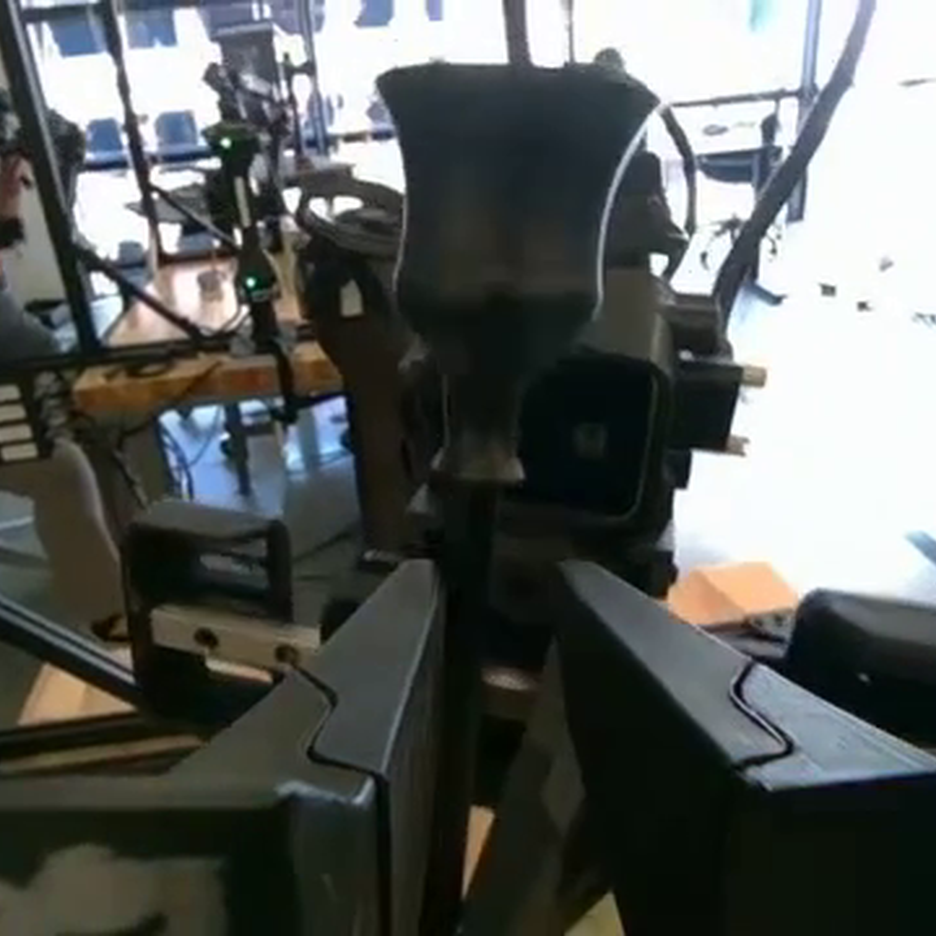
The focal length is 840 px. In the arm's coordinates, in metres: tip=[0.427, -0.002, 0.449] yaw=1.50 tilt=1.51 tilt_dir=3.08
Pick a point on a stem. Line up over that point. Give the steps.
Stem: at (471, 586)
Going straight down, the gripper lands at: (540, 852)
Offset right in the picture ~ -0.005 m
Offset up in the picture ~ 0.002 m
Picture right, in the arm's axes = (cos(yaw), sin(yaw)) = (cos(1.50), sin(1.50)) = (0.071, 0.997)
Picture up, in the arm's axes = (-sin(yaw), cos(yaw)) = (-0.997, 0.071)
Move = offset right * picture right + offset up * picture up = -0.005 * (0.071, 0.997) + 0.002 * (-0.997, 0.071) = (-0.002, -0.005) m
New position = tip + move = (0.427, -0.002) + (-0.002, -0.005) = (0.425, -0.007) m
Length of the move = sqrt((-0.002)**2 + (-0.005)**2) = 0.005 m
Lined up before moving (within 0.02 m)? 0.005 < 0.02, so yes
